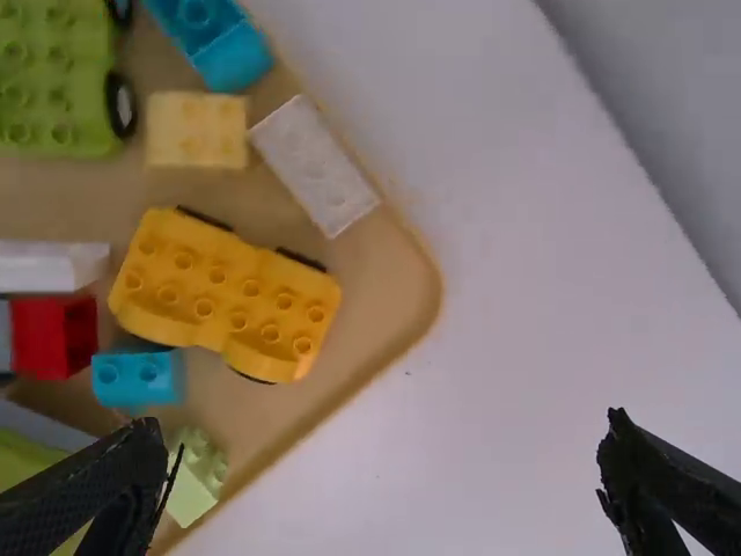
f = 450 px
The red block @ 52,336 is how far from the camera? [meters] ~0.188 m
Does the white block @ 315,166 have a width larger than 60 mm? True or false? false
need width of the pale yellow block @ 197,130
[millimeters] ~46 mm
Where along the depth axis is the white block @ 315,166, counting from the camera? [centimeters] ~22.2 cm
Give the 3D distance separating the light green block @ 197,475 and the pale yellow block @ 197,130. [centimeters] ~15.8 cm
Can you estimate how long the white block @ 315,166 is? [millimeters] ~64 mm
